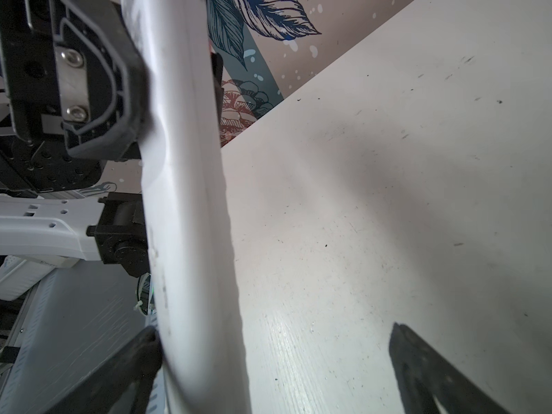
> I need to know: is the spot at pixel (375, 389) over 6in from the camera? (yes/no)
Yes
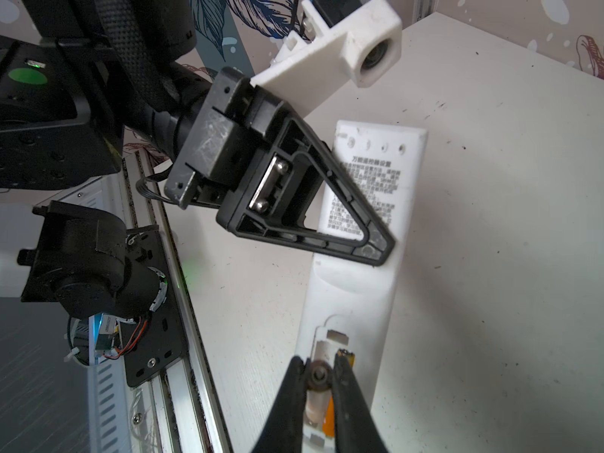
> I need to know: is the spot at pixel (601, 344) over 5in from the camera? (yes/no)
Yes
